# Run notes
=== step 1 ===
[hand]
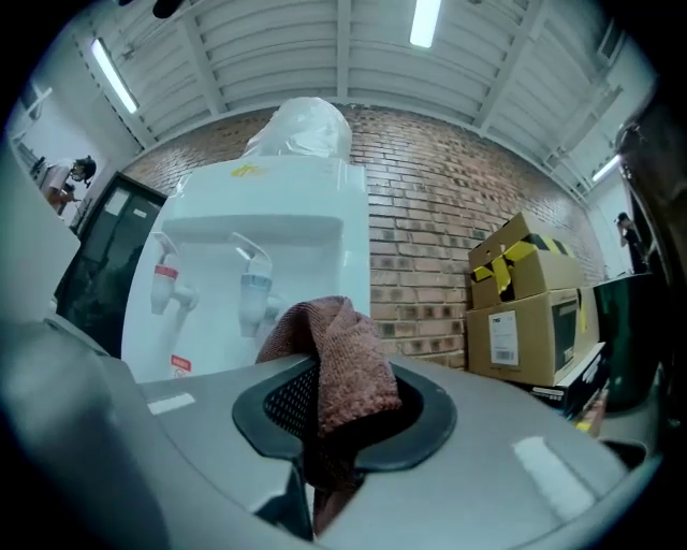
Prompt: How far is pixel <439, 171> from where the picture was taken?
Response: 794 mm.

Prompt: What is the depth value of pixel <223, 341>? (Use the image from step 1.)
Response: 136 mm.

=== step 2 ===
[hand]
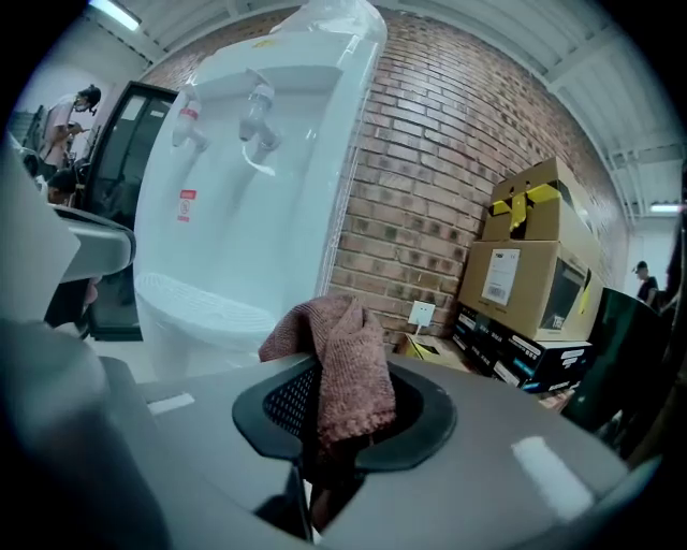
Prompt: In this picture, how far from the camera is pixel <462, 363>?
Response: 389 mm.

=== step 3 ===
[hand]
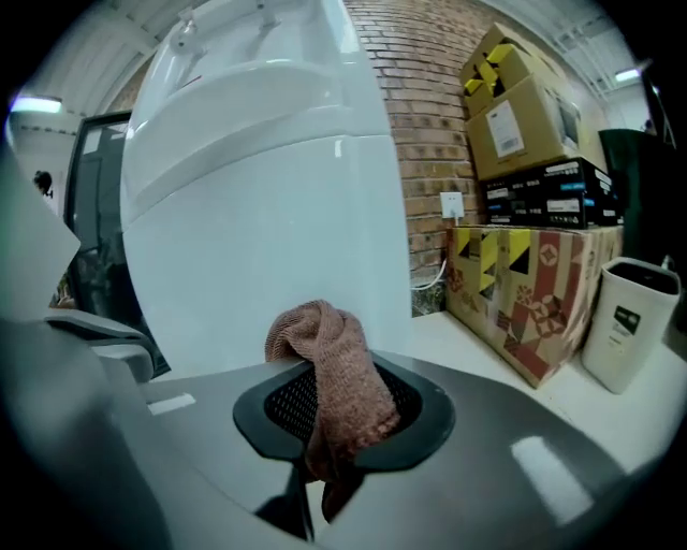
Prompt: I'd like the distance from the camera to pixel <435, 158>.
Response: 442 mm.

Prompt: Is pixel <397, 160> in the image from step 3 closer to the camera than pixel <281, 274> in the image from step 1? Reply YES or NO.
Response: NO.

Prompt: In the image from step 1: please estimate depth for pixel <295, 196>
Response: 159 mm.

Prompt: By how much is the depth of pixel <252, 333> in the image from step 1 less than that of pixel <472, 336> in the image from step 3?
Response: 274 mm.

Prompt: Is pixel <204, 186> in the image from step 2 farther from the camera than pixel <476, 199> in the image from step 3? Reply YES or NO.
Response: NO.

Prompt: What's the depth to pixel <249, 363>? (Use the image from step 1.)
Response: 132 mm.

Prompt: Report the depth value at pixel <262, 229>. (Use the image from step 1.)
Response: 162 mm.

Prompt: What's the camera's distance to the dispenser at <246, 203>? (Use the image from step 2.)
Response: 155 mm.

